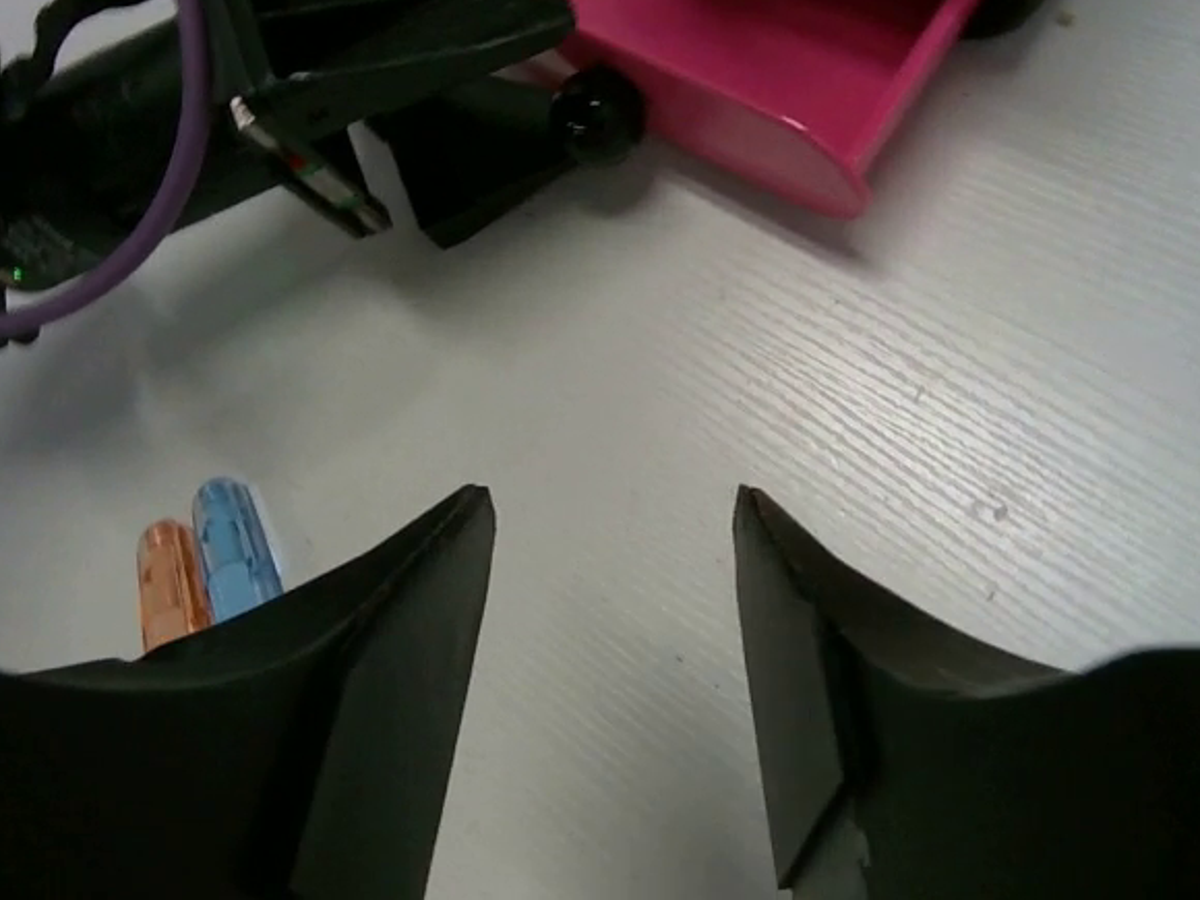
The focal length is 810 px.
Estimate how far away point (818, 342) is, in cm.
25.3
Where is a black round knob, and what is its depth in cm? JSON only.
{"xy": [596, 112], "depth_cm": 24.7}
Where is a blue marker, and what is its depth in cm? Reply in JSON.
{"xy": [243, 580], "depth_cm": 28.7}
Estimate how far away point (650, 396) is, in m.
0.267
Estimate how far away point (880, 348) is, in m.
0.246
